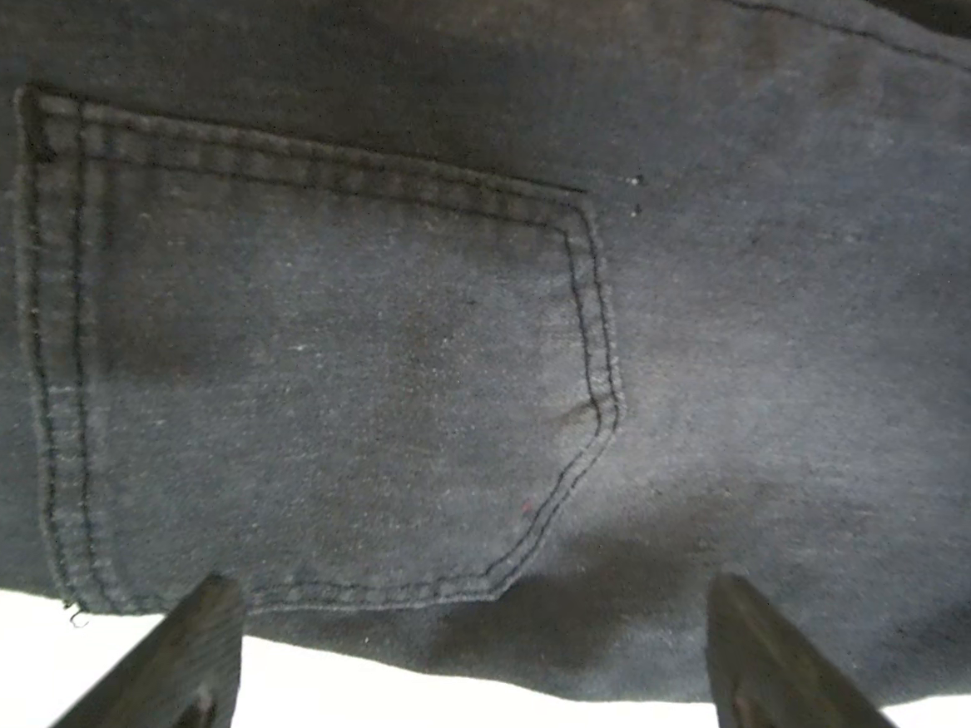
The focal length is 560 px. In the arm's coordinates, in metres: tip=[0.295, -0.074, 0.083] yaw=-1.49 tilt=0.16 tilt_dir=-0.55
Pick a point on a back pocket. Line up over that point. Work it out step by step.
Back pocket: at (319, 355)
Where the gripper would land: (451, 432)
Error right in the image ≈ -0.030 m
Error up in the image ≈ 0.023 m
Image right, in the arm's axes = (cos(yaw), sin(yaw)) = (cos(-1.49), sin(-1.49)) = (0.081, -0.997)
Image up, in the arm's axes = (-sin(yaw), cos(yaw)) = (0.997, 0.081)
Move = error right · image right + error up · image up = -0.030 · (0.081, -0.997) + 0.023 · (0.997, 0.081) = (0.021, 0.032) m
New position = tip + move = (0.295, -0.074) + (0.021, 0.032) = (0.316, -0.042) m
Length of the move = √(0.021² + 0.032²) = 0.038 m
Lined up to begin with (within 0.02 m)? 0.038 ≥ 0.02, so no
